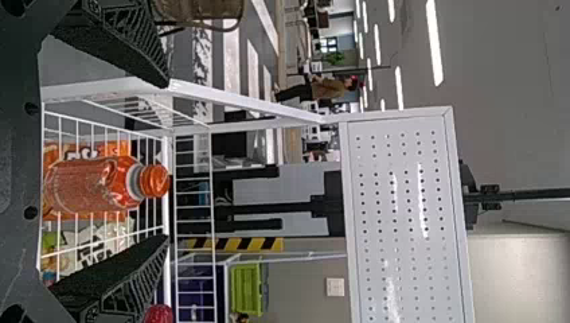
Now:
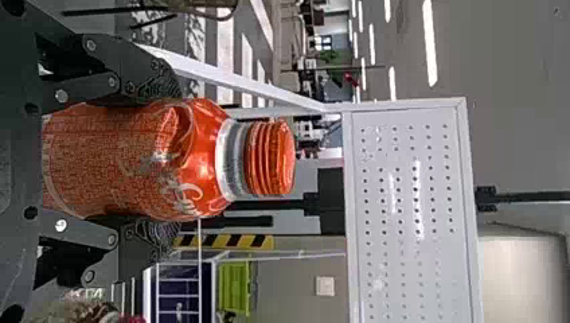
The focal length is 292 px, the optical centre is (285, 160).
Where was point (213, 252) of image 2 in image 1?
[224, 255]
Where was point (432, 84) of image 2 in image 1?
[437, 83]
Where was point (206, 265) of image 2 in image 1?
[219, 268]
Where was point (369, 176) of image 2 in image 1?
[365, 180]
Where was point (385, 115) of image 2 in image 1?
[378, 124]
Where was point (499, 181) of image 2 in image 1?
[508, 178]
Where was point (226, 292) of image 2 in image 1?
[238, 294]
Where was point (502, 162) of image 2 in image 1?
[510, 159]
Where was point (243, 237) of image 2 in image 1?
[254, 240]
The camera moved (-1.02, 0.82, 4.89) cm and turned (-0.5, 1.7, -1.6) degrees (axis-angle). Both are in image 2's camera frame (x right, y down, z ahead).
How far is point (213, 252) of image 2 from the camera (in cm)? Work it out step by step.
Same point in image 1: (224, 255)
Lens distortion: small
Without the rotation = (224, 255) rotated by (0.5, -1.7, 1.6) degrees = (212, 251)
Parallax in x = 212 - 213 = -1 px, too small to triangulate
Depth ≈ 201.8 cm
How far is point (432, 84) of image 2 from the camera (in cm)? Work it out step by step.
Same point in image 1: (437, 83)
Lens distortion: small
Without the rotation = (437, 83) rotated by (0.5, -1.7, 1.6) degrees = (429, 86)
Parallax in x = 429 - 432 = -3 px, too small to triangulate
Depth ≈ 390.9 cm
